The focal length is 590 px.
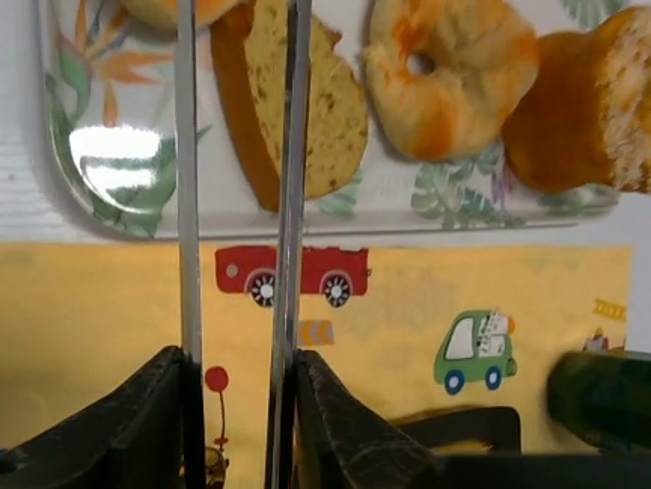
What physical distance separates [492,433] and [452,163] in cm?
18.2

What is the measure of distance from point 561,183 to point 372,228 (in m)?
0.156

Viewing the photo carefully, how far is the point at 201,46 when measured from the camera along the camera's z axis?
11.36 inches

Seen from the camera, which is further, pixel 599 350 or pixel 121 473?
pixel 599 350

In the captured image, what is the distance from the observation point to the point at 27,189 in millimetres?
243

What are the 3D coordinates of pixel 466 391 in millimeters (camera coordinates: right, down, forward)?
(98, 103, 419)

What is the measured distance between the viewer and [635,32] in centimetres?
37.1

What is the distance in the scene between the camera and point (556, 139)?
39.9cm

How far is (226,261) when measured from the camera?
0.301 metres

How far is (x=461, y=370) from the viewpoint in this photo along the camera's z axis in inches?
16.35

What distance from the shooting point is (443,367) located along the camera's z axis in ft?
1.326

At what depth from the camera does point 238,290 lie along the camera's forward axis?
0.306 meters

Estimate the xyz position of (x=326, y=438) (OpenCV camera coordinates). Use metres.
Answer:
(0.000, 0.029, 0.088)

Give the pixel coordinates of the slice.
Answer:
(318, 94)

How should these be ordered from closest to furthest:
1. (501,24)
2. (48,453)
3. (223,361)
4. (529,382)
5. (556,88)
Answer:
(48,453) < (223,361) < (501,24) < (556,88) < (529,382)

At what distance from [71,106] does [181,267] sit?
87 millimetres

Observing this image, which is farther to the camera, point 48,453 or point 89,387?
point 89,387

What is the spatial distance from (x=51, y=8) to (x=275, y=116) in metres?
0.107
